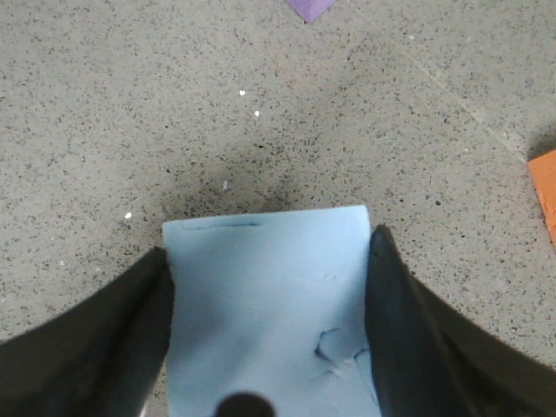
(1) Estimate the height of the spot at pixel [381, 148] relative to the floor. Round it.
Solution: 0 cm
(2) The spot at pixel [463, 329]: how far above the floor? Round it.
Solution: 18 cm
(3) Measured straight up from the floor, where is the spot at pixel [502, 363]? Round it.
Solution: 19 cm
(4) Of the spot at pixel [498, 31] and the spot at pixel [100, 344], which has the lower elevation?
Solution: the spot at pixel [498, 31]
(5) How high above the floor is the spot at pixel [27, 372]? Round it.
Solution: 20 cm
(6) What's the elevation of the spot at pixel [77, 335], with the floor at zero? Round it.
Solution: 19 cm
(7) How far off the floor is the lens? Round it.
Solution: 27 cm
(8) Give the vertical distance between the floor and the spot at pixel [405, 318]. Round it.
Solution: 17 cm
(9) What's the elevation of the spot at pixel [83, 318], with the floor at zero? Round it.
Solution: 18 cm
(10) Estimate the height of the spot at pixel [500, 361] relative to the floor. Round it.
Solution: 19 cm
